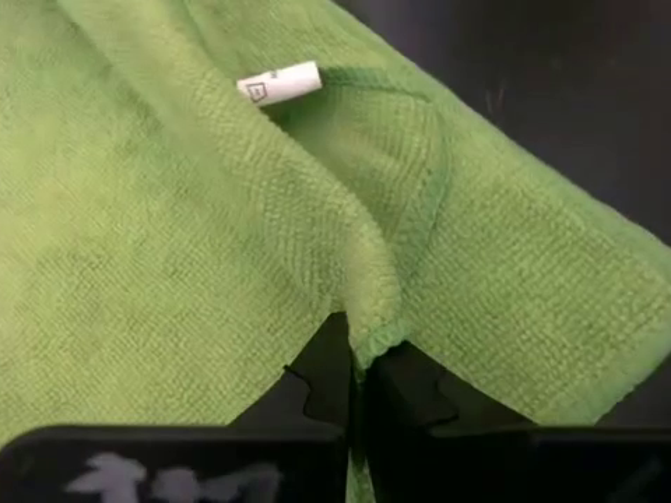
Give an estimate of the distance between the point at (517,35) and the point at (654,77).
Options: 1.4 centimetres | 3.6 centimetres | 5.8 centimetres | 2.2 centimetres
3.6 centimetres
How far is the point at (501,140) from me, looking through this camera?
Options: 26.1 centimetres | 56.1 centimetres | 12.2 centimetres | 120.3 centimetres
12.2 centimetres
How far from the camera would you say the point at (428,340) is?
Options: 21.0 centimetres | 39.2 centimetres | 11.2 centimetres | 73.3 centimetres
11.2 centimetres
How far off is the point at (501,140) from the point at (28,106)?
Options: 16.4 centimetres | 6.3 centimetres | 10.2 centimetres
16.4 centimetres
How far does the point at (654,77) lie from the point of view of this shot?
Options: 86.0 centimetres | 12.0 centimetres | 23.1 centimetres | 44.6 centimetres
12.0 centimetres
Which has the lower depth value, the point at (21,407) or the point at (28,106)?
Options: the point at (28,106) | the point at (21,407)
the point at (21,407)
